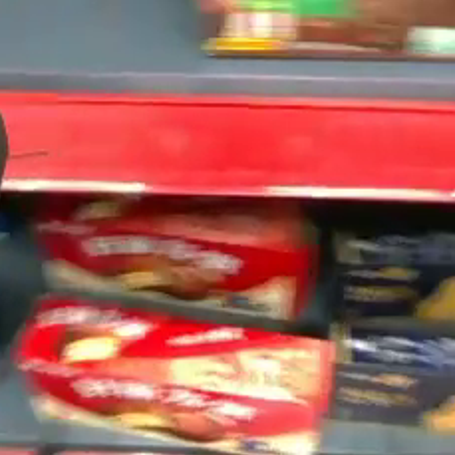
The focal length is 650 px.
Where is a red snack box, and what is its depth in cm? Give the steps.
Pixel: (173, 378)
Endpoints: (16, 352), (326, 404)
Size in the image = √((326 − 16)² + (404 − 352)²) = 314 px
Real size ≈ 23.6 cm
Distance = focal length × real size / size in the image = 650 × 23.6 / 314 = 48.9 cm
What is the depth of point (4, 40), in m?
0.275
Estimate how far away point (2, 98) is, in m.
0.263
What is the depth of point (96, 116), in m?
0.264
